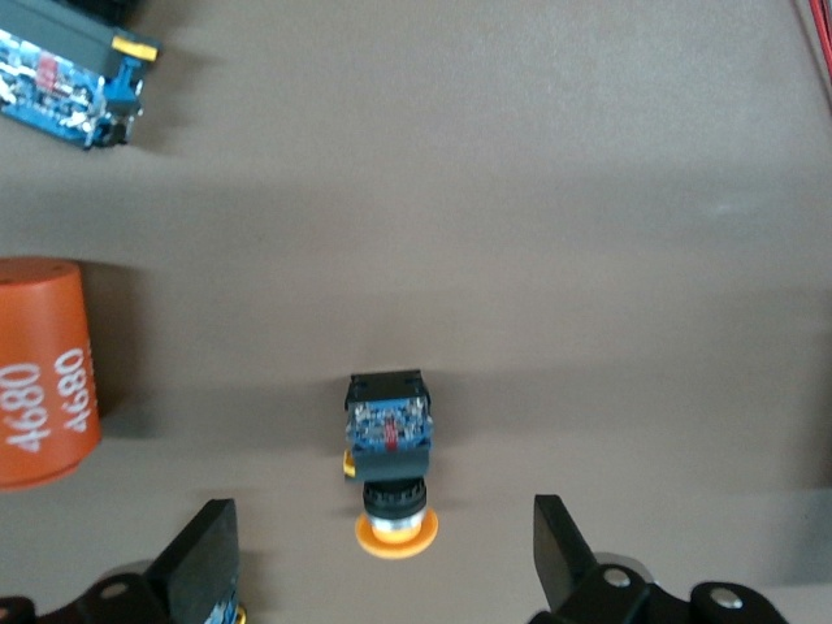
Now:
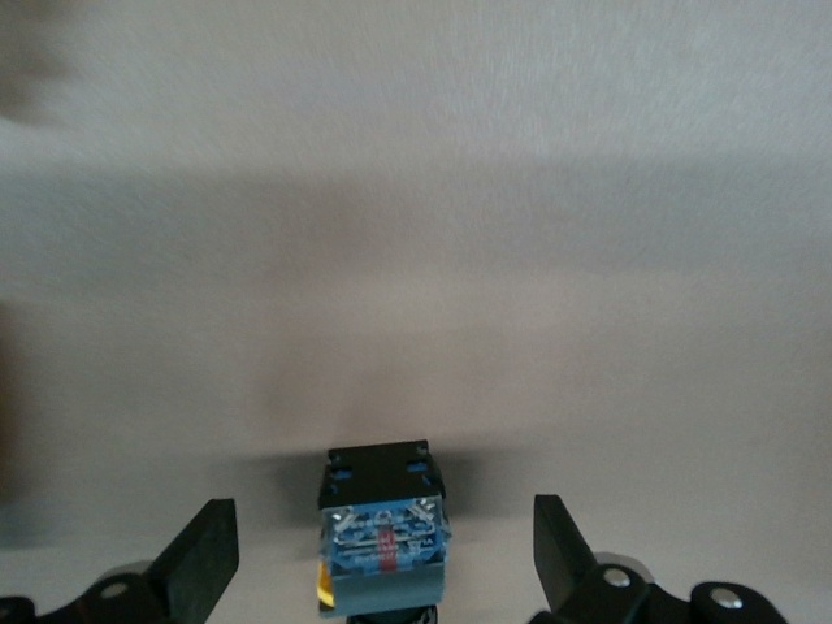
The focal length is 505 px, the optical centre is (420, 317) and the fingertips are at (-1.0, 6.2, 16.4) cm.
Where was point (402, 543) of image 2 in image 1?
[401, 431]
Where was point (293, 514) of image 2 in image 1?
[326, 420]
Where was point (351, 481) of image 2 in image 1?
[367, 390]
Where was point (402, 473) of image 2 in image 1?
[401, 386]
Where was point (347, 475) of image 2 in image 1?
[364, 388]
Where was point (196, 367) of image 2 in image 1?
[262, 315]
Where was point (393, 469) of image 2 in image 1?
[395, 384]
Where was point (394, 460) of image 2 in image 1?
[396, 379]
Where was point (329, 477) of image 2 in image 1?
[352, 389]
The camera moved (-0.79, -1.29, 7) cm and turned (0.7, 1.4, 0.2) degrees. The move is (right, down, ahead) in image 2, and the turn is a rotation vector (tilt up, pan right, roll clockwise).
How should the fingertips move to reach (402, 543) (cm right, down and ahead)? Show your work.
In image 1: (401, 431)
Lens distortion: small
Without the rotation = (401, 431) rotated by (-0.7, -1.4, -0.2) degrees = (389, 438)
Shift in y = 438 - 543 = -105 px
Pixels from centre = 438 - 317 = 121 px
Depth = (focal length * move down - pixels from centre * move ahead) / shift = (505 * (-1.29) - 121 * 7) / (-105) = (-651.45 - 847) / (-105) = -1498.45 / (-105) = 14.3 cm
Right of the camera = (x - centre x) * depth / focal length = (402 - 420) * 14.3 / 505 = -0.5 cm
Down from the camera = (y - centre y) * depth / focal length = (543 - 317) * 14.3 / 505 = 6.4 cm
From the fingertips = (right, down, depth) - fingertips = (-0.5, 6.4, 14.3) - (-1.0, 6.2, 16.4) = (0.5, 0.2, -2.1) cm
Would closing now pinch that exact spot? yes
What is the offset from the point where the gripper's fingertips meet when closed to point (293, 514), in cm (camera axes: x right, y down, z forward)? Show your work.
In image 1: (326, 420)
Lens distortion: small
Without the rotation = (326, 420) rotated by (-0.7, -1.4, -0.2) degrees = (313, 427)
Shift in y = 427 - 514 = -87 px
Pixels from centre = 427 - 317 = 110 px
Depth = (focal length * move down - pixels from centre * move ahead) / shift = (505 * (-1.29) - 110 * 7) / (-87) = (-651.45 - 770) / (-87) = -1421.45 / (-87) = 16.3 cm
Right of the camera = (x - centre x) * depth / focal length = (293 - 420) * 16.3 / 505 = -4.1 cm
Down from the camera = (y - centre y) * depth / focal length = (514 - 317) * 16.3 / 505 = 6.4 cm
From the fingertips = (right, down, depth) - fingertips = (-4.1, 6.4, 16.3) - (-1.0, 6.2, 16.4) = (-3.1, 0.2, -0.1) cm
Would closing now pinch that exact spot? maybe
